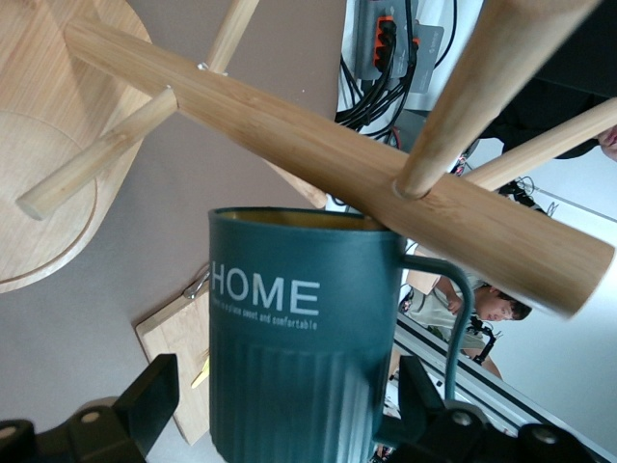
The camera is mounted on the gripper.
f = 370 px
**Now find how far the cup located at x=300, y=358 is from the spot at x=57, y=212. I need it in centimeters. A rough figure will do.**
About 24 centimeters, straight-line.

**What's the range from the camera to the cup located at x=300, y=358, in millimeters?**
123 millimeters or so.

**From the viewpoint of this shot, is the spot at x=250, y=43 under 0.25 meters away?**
No

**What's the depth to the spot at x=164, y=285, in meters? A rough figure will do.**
0.40 meters.

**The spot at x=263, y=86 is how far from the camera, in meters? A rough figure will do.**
That's 0.38 meters.

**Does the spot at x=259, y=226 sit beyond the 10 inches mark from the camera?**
No

